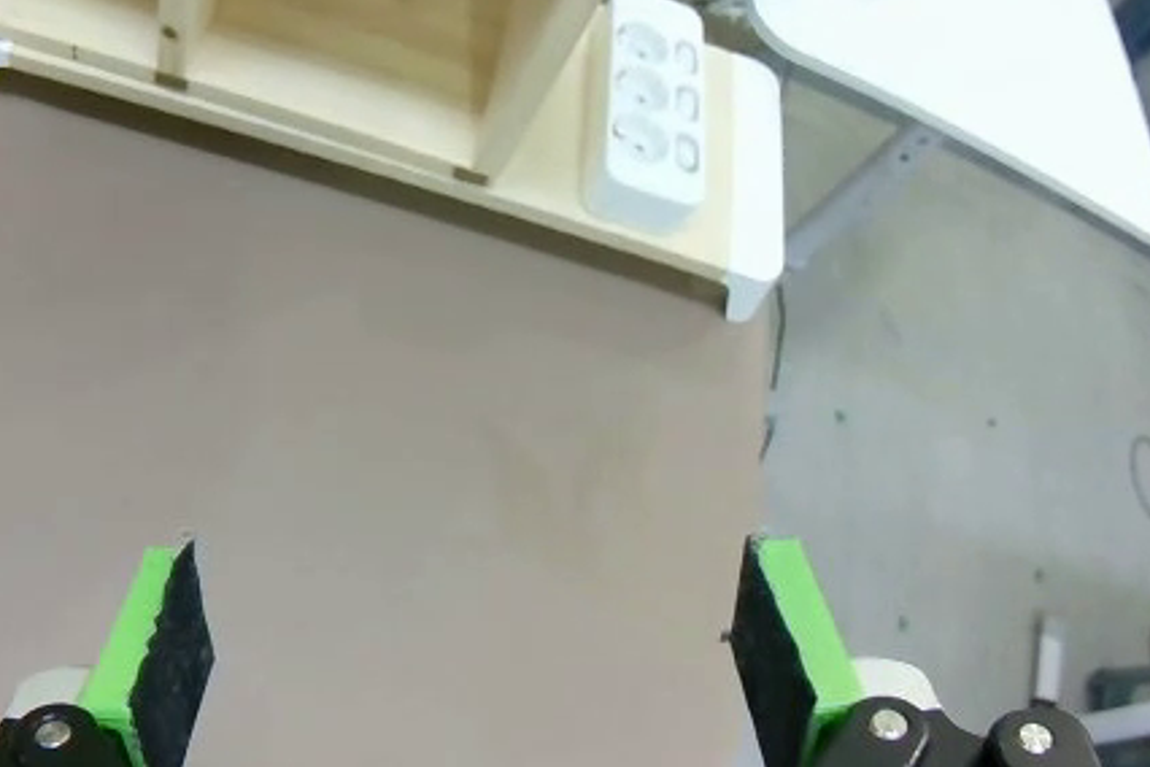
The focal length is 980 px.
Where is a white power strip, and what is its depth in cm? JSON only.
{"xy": [646, 147], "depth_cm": 59.6}
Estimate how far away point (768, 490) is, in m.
1.684
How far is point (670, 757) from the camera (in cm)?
52.4
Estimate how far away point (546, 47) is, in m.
0.483
